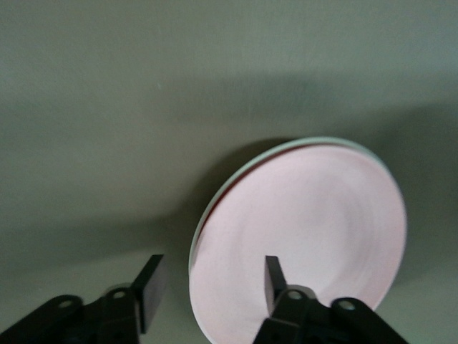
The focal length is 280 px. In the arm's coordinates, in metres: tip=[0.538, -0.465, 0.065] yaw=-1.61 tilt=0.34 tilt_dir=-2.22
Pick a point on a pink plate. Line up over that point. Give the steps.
Pink plate: at (317, 203)
Where the gripper would land: (200, 244)
Gap right in the image ≈ 0.102 m
Gap up in the image ≈ 0.015 m
Image right, in the arm's axes = (cos(yaw), sin(yaw)) = (cos(-1.61), sin(-1.61)) = (-0.039, -0.999)
Image up, in the arm's axes = (-sin(yaw), cos(yaw)) = (0.999, -0.039)
Move = gap right × image right + gap up × image up = 0.102 × (-0.039, -0.999) + 0.015 × (0.999, -0.039) = (0.011, -0.102) m
New position = tip + move = (0.538, -0.465) + (0.011, -0.102) = (0.549, -0.567) m
Length of the move = √(0.011² + (-0.102)²) = 0.103 m
Lined up to begin with (within 0.02 m)? 0.103 ≥ 0.02, so no
